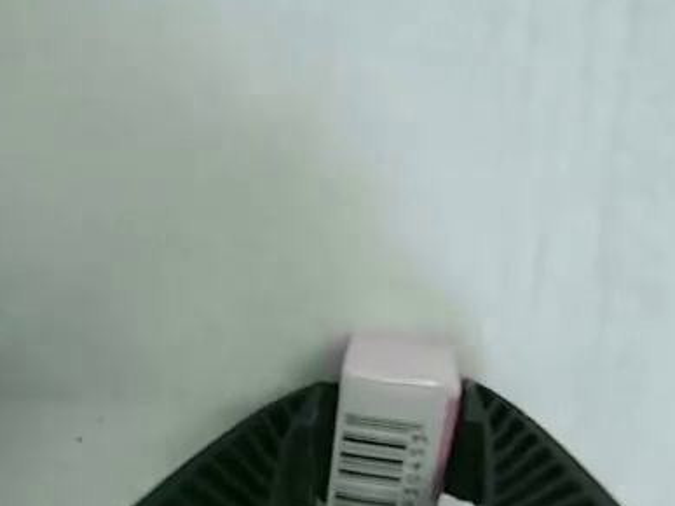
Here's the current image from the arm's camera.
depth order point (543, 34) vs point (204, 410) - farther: point (204, 410)
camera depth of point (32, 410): 6 inches
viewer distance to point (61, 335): 6 inches
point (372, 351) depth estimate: 5 inches
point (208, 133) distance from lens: 5 inches
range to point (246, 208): 5 inches
